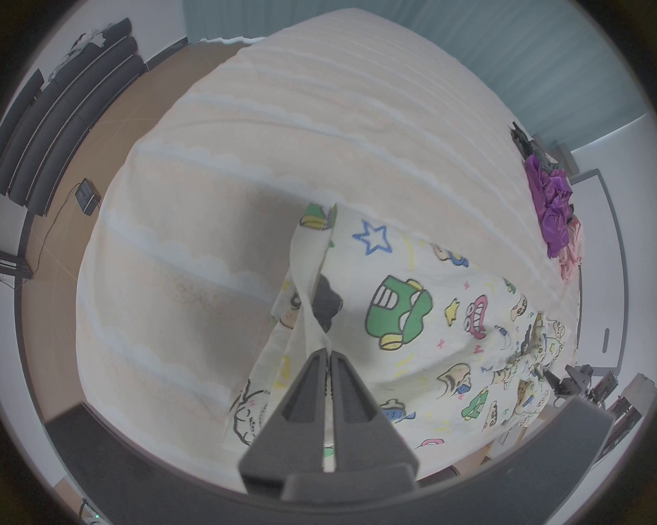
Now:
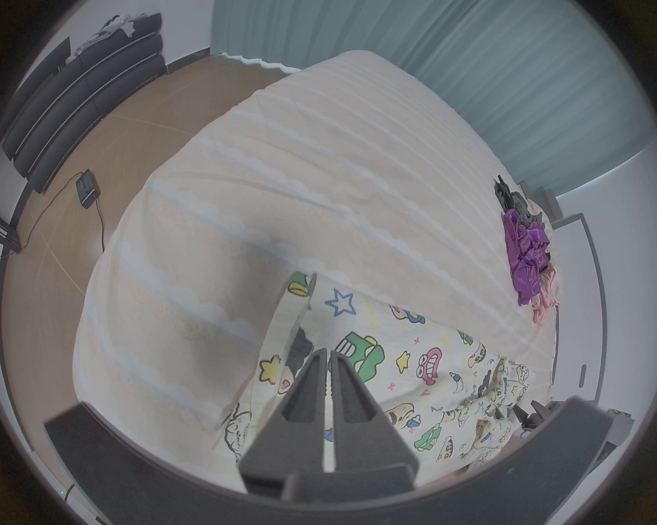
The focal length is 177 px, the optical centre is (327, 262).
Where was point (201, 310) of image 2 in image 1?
[195, 265]
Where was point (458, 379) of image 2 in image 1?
[505, 333]
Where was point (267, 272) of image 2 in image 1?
[273, 209]
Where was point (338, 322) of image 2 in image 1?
[372, 263]
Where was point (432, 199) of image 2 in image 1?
[453, 135]
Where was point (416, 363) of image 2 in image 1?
[464, 314]
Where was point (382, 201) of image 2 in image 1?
[399, 131]
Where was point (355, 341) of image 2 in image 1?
[396, 287]
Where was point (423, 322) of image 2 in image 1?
[466, 265]
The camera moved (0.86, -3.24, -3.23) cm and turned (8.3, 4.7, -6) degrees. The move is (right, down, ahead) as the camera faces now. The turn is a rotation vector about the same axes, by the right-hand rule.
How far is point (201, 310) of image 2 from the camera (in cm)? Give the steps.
Same point in image 1: (195, 265)
Lens distortion: too large to triangulate
Estimated depth ≈ 12.3 cm
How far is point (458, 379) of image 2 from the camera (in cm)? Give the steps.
Same point in image 1: (505, 333)
Lens distortion: too large to triangulate
Estimated depth ≈ 17.4 cm
